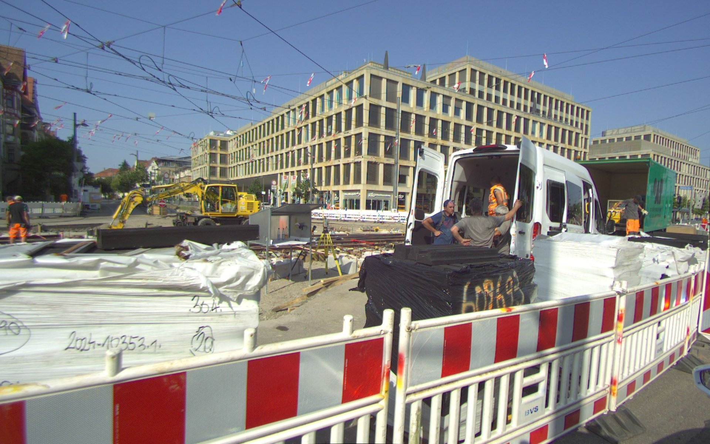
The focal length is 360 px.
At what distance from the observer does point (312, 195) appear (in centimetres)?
6066

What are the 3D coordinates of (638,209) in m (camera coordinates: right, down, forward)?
(9.81, -0.51, 12.74)

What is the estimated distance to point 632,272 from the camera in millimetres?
5088

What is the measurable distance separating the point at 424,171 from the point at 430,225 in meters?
1.02

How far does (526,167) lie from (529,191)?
460mm

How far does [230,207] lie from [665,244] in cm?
2125

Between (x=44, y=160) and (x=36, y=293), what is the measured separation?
55.4 m

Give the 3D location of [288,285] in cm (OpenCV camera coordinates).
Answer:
(-175, 148, 927)

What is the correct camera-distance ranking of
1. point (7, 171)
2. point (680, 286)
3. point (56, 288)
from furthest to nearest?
point (7, 171) > point (56, 288) > point (680, 286)

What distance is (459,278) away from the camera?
7.01 ft

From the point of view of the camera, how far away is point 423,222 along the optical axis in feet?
21.8

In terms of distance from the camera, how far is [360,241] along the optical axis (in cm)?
1565

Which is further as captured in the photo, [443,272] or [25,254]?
[25,254]

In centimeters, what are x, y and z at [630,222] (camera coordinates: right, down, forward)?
(949, -7, 1265)

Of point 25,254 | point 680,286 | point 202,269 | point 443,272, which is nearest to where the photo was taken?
point 202,269

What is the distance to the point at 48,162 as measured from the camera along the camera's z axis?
47.8m

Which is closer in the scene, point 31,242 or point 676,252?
point 676,252

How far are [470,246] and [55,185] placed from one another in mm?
54086

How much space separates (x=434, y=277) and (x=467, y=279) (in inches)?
7.6

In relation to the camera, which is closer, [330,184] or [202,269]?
[202,269]

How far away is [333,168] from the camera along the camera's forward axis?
56003 mm

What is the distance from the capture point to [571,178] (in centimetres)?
697

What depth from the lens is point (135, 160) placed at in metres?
57.2
